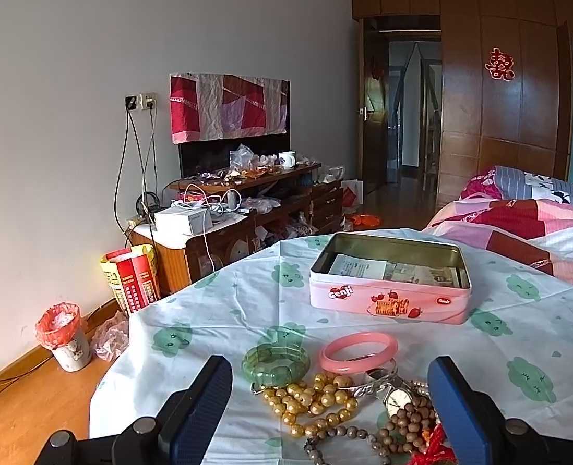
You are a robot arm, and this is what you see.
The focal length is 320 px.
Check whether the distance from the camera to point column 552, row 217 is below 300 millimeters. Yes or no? no
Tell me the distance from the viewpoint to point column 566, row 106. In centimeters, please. 191.7
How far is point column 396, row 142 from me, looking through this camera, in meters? 4.248
